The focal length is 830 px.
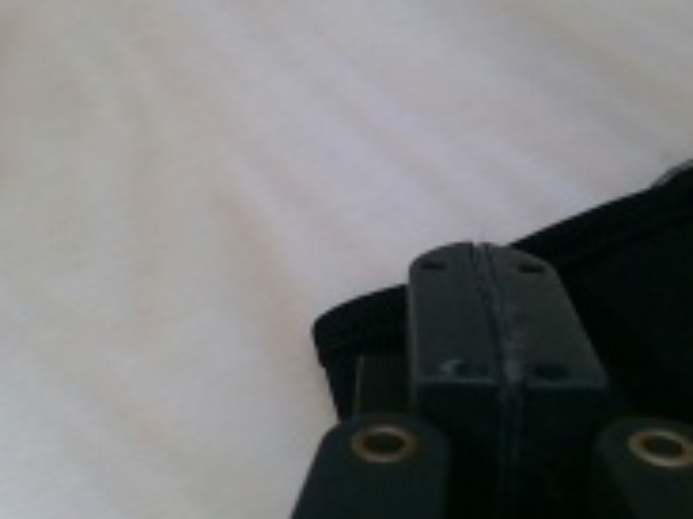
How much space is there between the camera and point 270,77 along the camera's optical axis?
14.0 cm

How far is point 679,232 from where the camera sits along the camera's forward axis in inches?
4.23

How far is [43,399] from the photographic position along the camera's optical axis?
12.4 centimetres

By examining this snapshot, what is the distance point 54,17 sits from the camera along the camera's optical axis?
15.0 centimetres

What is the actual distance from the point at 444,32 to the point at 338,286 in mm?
49

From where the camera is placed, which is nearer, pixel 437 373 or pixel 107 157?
pixel 437 373

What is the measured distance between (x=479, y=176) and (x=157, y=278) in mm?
53

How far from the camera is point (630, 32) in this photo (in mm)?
136

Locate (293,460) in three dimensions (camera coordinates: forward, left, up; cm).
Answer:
(11.6, 0.7, -2.8)

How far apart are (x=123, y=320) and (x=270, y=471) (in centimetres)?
3.3

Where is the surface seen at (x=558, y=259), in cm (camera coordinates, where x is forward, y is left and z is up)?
(11.1, -2.9, 0.0)

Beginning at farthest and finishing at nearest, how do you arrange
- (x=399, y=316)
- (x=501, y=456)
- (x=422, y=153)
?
(x=422, y=153) > (x=399, y=316) > (x=501, y=456)

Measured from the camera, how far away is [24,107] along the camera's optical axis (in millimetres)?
143

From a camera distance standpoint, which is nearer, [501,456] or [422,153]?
[501,456]

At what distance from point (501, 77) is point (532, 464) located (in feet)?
0.258

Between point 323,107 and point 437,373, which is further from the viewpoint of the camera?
point 323,107

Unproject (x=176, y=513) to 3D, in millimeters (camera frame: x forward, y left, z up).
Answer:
(116, 23, -35)

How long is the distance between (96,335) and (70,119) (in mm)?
39

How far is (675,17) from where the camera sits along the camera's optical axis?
5.35 inches

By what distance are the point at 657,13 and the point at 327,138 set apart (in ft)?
0.197

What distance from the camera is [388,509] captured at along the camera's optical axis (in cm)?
6.1

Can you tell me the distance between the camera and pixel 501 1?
0.141 metres

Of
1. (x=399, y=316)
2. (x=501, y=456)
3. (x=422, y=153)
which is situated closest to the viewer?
(x=501, y=456)
